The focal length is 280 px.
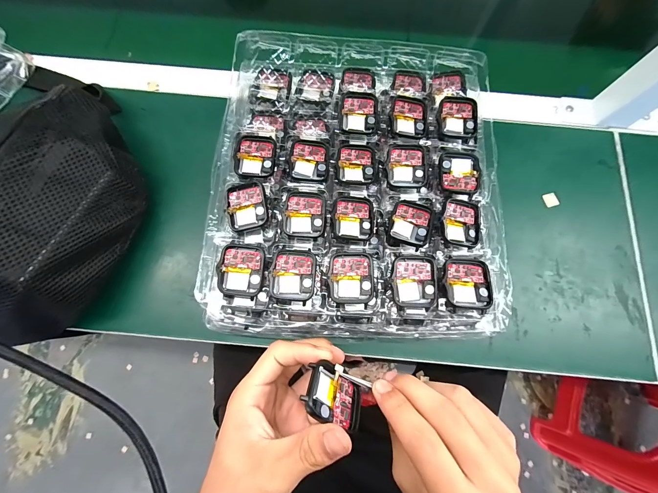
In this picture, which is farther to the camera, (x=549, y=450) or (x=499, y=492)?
(x=549, y=450)

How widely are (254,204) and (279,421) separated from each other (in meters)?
0.18

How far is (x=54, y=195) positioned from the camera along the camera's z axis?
0.25m

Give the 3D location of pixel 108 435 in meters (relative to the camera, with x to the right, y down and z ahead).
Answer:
(-0.685, 0.586, 0.877)

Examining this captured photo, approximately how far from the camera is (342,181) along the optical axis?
0.886ft

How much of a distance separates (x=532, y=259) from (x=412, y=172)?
178 millimetres

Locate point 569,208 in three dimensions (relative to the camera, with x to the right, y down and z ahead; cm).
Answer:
(28.3, -4.5, 33.3)

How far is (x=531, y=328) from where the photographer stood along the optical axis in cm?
30.1

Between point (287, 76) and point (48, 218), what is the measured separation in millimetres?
260

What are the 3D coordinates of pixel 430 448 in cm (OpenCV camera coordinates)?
(5.8, 11.6, 16.1)

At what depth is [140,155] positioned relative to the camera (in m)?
0.34

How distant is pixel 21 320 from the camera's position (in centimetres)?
26.0

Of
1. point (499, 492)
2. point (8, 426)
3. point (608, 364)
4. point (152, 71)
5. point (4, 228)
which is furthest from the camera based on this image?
point (8, 426)

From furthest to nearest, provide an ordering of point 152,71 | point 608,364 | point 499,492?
point 152,71, point 608,364, point 499,492

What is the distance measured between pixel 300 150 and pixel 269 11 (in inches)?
40.72

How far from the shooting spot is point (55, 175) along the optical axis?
251 mm

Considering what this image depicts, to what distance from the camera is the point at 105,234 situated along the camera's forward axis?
0.28 metres

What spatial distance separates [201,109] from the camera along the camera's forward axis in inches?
15.10

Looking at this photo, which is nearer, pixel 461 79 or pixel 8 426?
pixel 461 79

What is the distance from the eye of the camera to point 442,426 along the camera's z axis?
0.17 m

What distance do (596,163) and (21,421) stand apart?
1501mm

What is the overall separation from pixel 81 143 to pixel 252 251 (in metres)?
0.19

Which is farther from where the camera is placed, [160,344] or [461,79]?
[160,344]
